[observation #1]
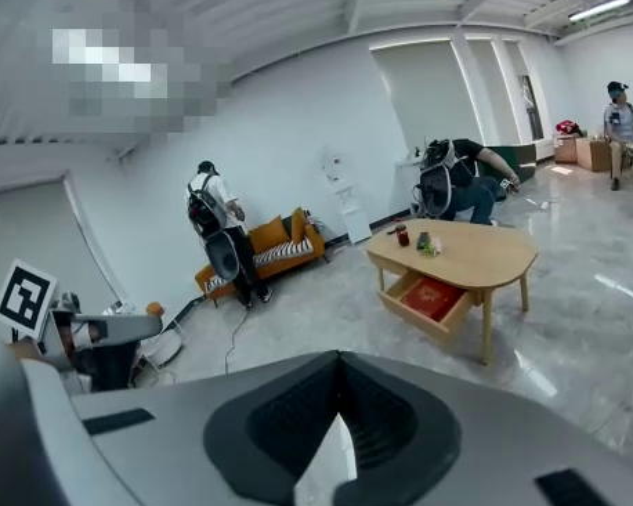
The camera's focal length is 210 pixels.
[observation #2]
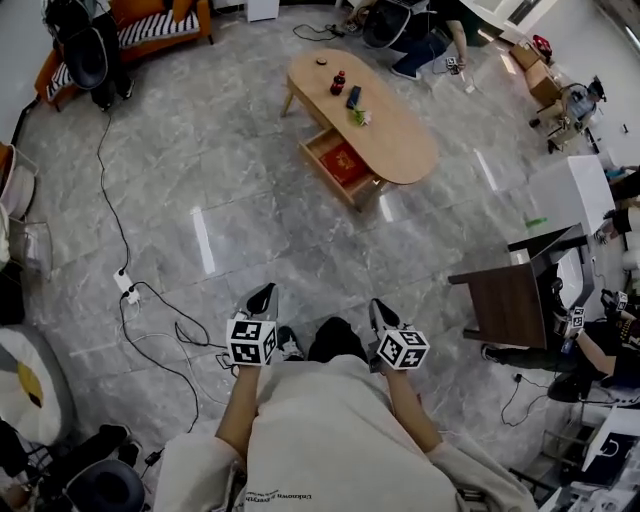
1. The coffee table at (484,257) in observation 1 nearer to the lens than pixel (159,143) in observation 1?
Yes
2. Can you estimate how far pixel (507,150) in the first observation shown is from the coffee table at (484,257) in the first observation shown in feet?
8.8 feet
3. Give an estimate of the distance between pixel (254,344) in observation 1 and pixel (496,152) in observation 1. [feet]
12.0 feet
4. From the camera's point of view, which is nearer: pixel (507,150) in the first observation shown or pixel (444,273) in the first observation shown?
Pixel (444,273) in the first observation shown
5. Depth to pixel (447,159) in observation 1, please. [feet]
5.1 feet
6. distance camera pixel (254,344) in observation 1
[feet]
5.5 feet
